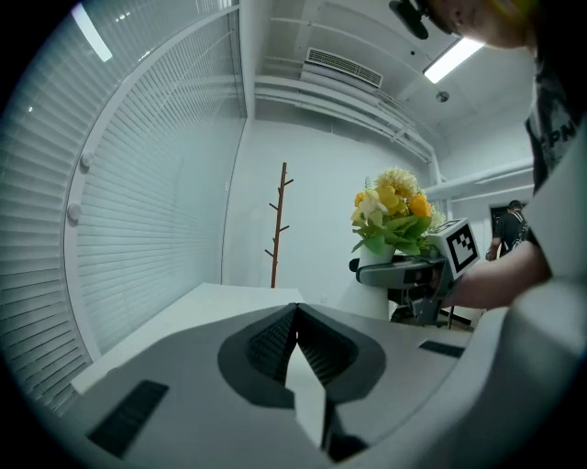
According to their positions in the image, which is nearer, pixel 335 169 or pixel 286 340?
pixel 286 340

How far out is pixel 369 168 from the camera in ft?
5.562

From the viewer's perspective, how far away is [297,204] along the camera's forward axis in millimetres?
1554

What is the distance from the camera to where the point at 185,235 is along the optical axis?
2.303 ft

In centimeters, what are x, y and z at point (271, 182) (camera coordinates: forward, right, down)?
(151.1, -25.6, -60.2)

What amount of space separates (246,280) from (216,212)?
81.4 centimetres

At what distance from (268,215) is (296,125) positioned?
1.299 m

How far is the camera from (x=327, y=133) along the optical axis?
1.617 m

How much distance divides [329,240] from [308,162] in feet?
3.234

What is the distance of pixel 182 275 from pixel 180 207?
0.392m

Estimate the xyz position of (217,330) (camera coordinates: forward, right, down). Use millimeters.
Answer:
(62, -41, 52)

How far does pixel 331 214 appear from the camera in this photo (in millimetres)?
1609

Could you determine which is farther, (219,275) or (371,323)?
(219,275)

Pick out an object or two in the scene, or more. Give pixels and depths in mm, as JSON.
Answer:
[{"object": "wooden coat stand", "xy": [278, 223], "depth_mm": 1093}, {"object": "flowers", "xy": [394, 210], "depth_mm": 161}]

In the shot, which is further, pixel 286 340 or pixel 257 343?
pixel 286 340

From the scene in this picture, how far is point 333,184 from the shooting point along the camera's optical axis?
1.615 metres

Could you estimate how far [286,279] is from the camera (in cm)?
153.9

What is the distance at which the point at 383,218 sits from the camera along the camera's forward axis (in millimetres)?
168
